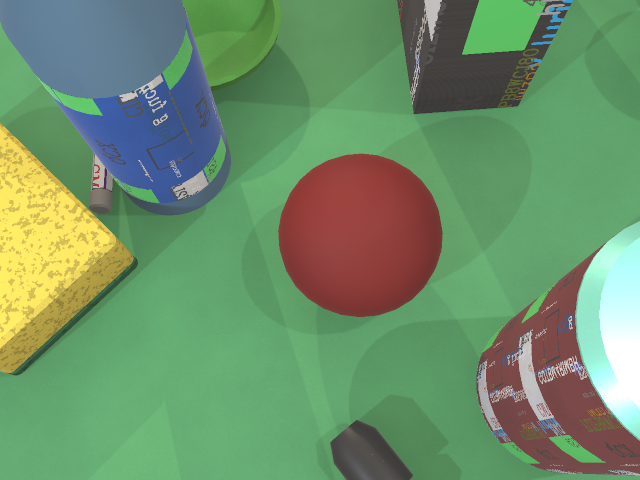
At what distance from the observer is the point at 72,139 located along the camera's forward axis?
0.309m

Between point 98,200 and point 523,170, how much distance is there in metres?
0.202

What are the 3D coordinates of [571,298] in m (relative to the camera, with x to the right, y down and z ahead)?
(0.066, 0.015, 0.161)

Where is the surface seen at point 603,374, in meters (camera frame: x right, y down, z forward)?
(0.068, 0.032, 0.148)

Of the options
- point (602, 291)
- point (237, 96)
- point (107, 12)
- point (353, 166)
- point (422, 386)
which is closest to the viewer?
point (602, 291)

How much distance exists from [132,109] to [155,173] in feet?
0.153

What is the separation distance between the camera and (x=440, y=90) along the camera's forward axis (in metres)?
0.292

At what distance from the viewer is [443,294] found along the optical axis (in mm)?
279

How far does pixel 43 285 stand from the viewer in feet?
0.813

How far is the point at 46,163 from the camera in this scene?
305 millimetres

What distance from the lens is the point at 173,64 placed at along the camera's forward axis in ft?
0.677

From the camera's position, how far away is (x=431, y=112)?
310mm

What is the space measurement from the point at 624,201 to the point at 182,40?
0.704 ft

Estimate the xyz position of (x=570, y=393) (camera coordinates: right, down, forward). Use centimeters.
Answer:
(6.7, 4.1, 16.4)

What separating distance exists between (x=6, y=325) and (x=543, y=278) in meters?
0.229

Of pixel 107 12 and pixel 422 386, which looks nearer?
pixel 107 12

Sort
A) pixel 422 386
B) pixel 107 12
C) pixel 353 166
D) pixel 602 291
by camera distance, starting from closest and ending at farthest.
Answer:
pixel 602 291 < pixel 107 12 < pixel 353 166 < pixel 422 386

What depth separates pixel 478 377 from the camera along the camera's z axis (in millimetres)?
257

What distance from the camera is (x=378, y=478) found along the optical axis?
0.232m

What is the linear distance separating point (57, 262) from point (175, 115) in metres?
0.081

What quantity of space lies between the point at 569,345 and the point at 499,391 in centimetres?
7.3

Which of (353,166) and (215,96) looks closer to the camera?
(353,166)

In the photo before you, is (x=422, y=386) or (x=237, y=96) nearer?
(x=422, y=386)
